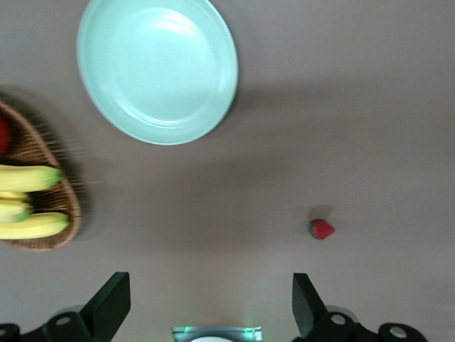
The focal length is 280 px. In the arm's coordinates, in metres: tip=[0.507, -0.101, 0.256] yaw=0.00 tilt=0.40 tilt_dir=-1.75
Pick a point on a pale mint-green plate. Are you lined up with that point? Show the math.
Pale mint-green plate: pixel (158, 68)
Going straight down, the gripper lands at: (235, 132)
Offset right in the picture ~ -0.099 m
Offset up in the picture ~ 0.089 m
Picture right, in the arm's axes = (cos(yaw), sin(yaw)) = (cos(0.00), sin(0.00)) = (1.000, 0.000)
Picture up, in the arm's axes = (-sin(yaw), cos(yaw)) = (0.000, 1.000)
Move = offset right * picture right + offset up * picture up = -0.099 * (1.000, 0.000) + 0.089 * (0.000, 1.000) = (-0.099, 0.089) m
Goal = tip + move = (0.507, -0.101) + (-0.099, 0.089) = (0.408, -0.012) m
Distance to move = sqrt((-0.099)**2 + 0.089**2) = 0.133 m
Lined up (within 0.02 m)? 0.133 >= 0.02, so no
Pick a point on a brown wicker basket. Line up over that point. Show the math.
Brown wicker basket: pixel (60, 197)
Going straight down, the gripper lands at: (235, 132)
Offset right in the picture ~ -0.290 m
Offset up in the picture ~ -0.108 m
Picture right, in the arm's axes = (cos(yaw), sin(yaw)) = (cos(0.00), sin(0.00)) = (1.000, 0.000)
Picture up, in the arm's axes = (-sin(yaw), cos(yaw)) = (0.000, 1.000)
Move = offset right * picture right + offset up * picture up = -0.290 * (1.000, 0.000) + (-0.108) * (0.000, 1.000) = (-0.290, -0.108) m
Goal = tip + move = (0.507, -0.101) + (-0.290, -0.108) = (0.217, -0.209) m
Distance to move = sqrt((-0.290)**2 + (-0.108)**2) = 0.309 m
Already lined up (within 0.02 m)? 0.309 >= 0.02, so no
